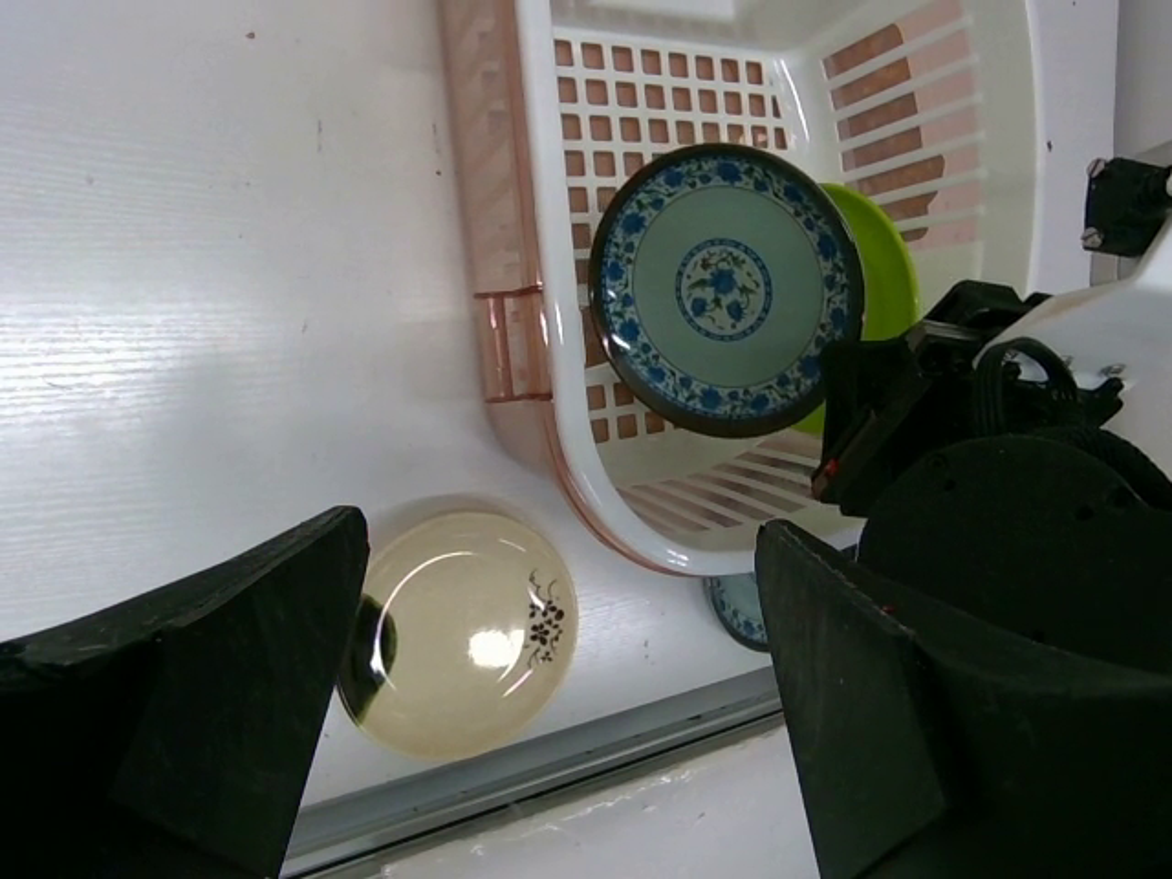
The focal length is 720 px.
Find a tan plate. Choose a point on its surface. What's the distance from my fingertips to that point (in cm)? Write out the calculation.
Where the fingertips would meet: at (557, 526), depth ≈ 14.9 cm
Tan plate: at (467, 632), depth ≈ 44.4 cm
Forward = object depth − fingertip depth = 44.4 − 14.9 = 29.5 cm
Right of the fingertips ≈ -6.7 cm
Down from the fingertips ≈ 9.9 cm
Total distance = √(forward² + right² + down²) = √(29.5² + (-6.7)² + 9.9²) = 31.8 cm
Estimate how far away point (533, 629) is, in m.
0.47
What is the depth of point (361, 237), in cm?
40.3
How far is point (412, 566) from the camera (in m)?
0.42
